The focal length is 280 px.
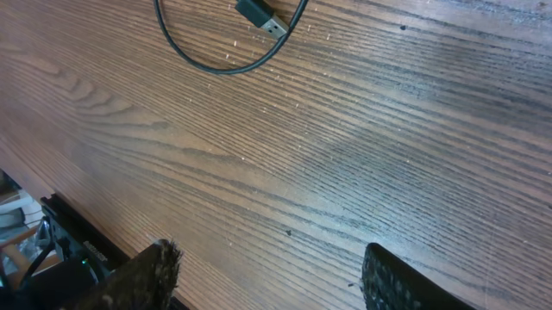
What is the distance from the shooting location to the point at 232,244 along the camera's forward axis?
242mm

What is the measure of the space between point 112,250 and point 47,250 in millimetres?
133

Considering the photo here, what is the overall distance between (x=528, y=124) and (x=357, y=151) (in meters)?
0.076

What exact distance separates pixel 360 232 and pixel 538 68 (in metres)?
0.117

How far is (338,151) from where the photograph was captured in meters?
0.168

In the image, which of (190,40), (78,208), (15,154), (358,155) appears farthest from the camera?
(15,154)

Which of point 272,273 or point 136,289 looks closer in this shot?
point 136,289

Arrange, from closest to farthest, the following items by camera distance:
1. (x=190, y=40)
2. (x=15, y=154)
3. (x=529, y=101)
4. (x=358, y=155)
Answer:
(x=529, y=101), (x=358, y=155), (x=190, y=40), (x=15, y=154)

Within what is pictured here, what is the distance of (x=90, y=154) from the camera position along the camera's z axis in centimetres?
33.3

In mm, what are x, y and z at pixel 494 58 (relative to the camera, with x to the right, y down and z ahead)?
(95, -41, 120)

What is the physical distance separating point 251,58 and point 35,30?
307 mm

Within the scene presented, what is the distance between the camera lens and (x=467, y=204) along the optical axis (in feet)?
0.460

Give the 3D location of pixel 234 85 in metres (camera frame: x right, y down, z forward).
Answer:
(-0.028, -0.048, 0.196)

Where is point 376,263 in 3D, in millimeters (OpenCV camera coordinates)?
(31, 33, 84)

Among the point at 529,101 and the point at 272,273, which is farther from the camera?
the point at 272,273

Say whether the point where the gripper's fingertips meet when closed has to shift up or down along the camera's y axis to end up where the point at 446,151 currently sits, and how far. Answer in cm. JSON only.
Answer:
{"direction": "up", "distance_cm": 3.6}

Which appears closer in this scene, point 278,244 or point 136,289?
point 136,289

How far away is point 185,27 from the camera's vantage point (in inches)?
8.06

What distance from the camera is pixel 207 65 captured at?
20.3 cm

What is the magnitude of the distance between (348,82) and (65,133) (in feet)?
1.205

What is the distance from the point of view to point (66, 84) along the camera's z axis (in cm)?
32.0

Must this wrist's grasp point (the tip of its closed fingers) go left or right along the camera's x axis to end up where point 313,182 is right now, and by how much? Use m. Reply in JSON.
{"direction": "right", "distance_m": 0.026}

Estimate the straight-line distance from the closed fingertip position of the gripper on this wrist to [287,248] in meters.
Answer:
0.121

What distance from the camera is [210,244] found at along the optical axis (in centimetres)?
25.8

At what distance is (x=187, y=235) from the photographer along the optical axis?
273 millimetres

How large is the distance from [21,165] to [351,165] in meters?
0.569

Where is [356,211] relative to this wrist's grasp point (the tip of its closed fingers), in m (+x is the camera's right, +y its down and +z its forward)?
(0.051, 0.001, 0.078)
